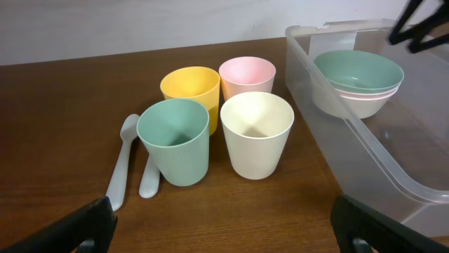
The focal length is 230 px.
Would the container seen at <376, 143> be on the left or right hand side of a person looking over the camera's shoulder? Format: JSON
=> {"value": "right"}
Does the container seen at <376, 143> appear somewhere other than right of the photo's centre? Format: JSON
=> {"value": "no"}
